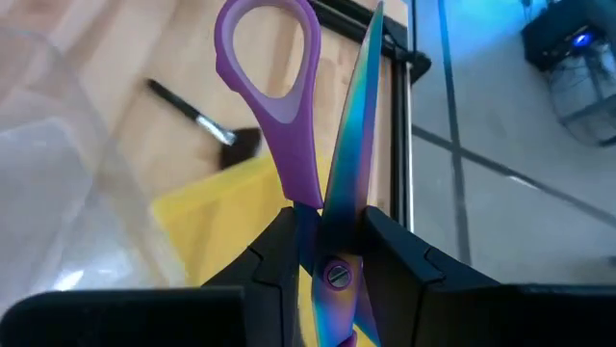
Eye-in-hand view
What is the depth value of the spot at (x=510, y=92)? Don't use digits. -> Two hundred seventy-three centimetres.
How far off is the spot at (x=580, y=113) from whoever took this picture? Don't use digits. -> Two hundred seventy-five centimetres.
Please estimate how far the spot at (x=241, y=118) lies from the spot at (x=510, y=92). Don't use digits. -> Three hundred five centimetres.
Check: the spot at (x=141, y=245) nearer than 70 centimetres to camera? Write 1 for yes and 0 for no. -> 1
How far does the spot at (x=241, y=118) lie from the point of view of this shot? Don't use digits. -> Forty centimetres.
